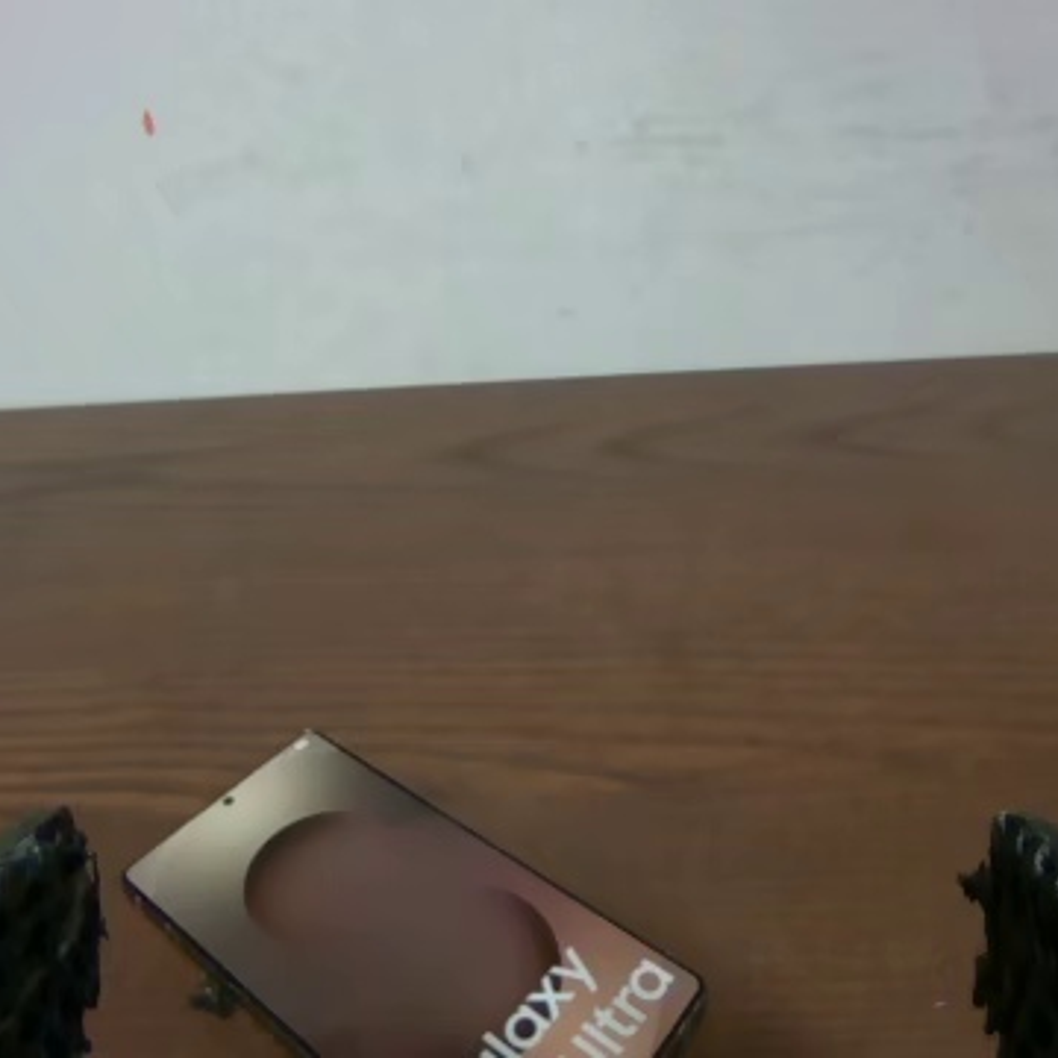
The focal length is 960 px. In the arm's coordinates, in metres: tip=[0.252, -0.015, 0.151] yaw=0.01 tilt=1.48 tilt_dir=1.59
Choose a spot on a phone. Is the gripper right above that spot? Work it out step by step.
Phone: pixel (401, 944)
Going straight down, the gripper lands: below the picture
Error right in the picture ≈ -0.051 m
Error up in the picture ≈ 0.104 m
Picture right, in the arm's axes = (cos(yaw), sin(yaw)) = (cos(0.01), sin(0.01)) = (1.000, 0.010)
Picture up, in the arm's axes = (-sin(yaw), cos(yaw)) = (-0.010, 1.000)
Move = error right × picture right + error up × picture up = -0.051 × (1.000, 0.010) + 0.104 × (-0.010, 1.000) = (-0.052, 0.103) m
New position = tip + move = (0.252, -0.015) + (-0.052, 0.103) = (0.200, 0.088) m
Length of the move = √((-0.052)² + 0.103²) = 0.115 m
Lined up (within 0.02 m)? 0.115 ≥ 0.02, so no
